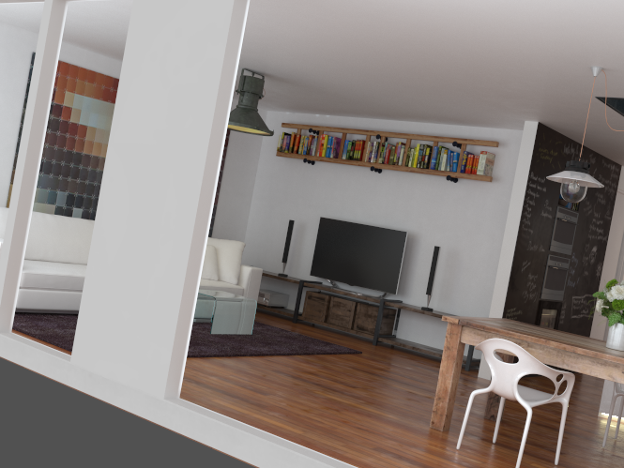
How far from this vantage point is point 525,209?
311 inches

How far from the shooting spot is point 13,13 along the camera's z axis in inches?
289

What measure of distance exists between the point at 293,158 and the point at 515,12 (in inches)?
230

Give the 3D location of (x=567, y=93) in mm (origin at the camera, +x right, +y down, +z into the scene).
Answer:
(1962, -1082, 6346)

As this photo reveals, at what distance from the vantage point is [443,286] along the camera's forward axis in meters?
8.91

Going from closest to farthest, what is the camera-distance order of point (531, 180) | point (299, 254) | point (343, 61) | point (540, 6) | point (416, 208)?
point (540, 6)
point (343, 61)
point (531, 180)
point (416, 208)
point (299, 254)

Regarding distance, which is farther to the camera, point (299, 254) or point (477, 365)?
point (299, 254)

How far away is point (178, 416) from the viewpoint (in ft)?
14.0

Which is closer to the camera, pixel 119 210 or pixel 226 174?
pixel 119 210

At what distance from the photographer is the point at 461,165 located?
8767 millimetres

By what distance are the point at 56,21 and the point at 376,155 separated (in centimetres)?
485

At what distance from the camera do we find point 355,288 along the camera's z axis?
9.63m

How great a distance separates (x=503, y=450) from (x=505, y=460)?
0.77 ft

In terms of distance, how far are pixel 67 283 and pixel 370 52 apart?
320cm

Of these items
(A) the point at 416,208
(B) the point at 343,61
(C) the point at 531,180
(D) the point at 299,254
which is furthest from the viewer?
(D) the point at 299,254

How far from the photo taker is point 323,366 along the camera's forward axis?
7.03m

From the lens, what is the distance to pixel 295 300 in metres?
10.2

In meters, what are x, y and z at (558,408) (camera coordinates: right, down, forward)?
(2.09, 1.48, 6.96)

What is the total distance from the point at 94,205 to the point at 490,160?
420cm

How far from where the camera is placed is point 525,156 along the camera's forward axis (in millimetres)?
7896

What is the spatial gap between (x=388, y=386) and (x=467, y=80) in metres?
2.51

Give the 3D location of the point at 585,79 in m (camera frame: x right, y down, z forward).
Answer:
(1.91, -1.08, 5.78)
